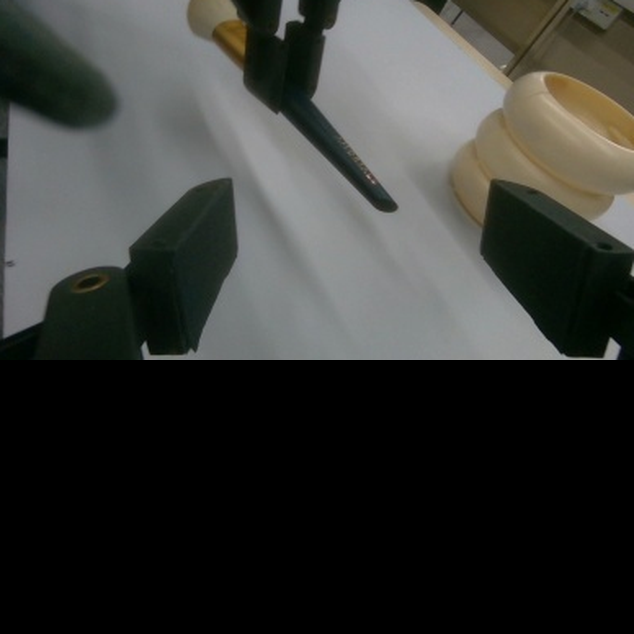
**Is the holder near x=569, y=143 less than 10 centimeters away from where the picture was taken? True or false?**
False

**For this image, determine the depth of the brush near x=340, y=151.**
Approximately 18.0 centimeters

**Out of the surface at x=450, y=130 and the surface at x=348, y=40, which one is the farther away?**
The surface at x=348, y=40

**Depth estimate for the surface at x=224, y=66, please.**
Approximately 29.7 centimeters

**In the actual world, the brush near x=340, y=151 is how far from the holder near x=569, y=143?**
Approximately 13.7 centimeters

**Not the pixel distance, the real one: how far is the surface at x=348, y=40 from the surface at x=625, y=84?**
Approximately 127.6 centimeters

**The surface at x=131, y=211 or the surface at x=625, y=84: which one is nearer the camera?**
The surface at x=131, y=211

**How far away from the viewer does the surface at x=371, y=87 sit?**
Approximately 35.1 centimeters

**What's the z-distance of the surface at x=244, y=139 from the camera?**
Approximately 25.0 centimeters

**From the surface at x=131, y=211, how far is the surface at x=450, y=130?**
Approximately 28.5 centimeters

